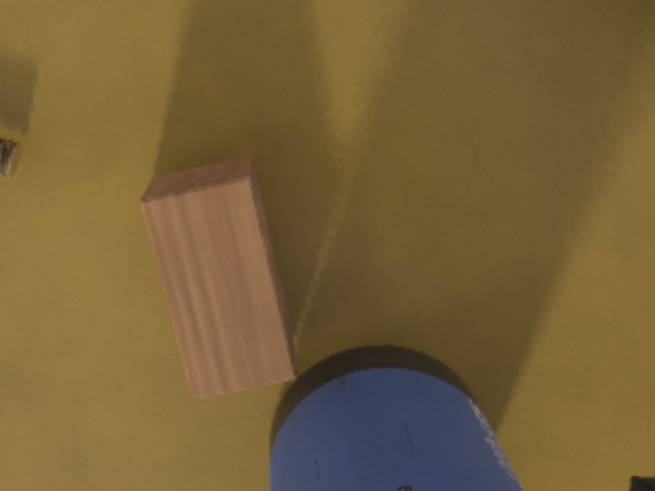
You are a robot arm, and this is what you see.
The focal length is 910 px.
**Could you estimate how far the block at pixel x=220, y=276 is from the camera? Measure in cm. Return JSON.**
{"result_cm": 21.5}

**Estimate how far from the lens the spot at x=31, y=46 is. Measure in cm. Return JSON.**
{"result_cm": 22.1}

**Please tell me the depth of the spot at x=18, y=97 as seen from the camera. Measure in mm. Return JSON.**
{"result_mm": 224}

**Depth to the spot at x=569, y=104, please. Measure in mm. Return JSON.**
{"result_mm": 235}

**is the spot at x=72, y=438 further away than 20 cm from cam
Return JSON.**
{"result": true}

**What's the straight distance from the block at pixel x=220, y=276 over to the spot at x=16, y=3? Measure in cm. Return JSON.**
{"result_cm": 8.5}

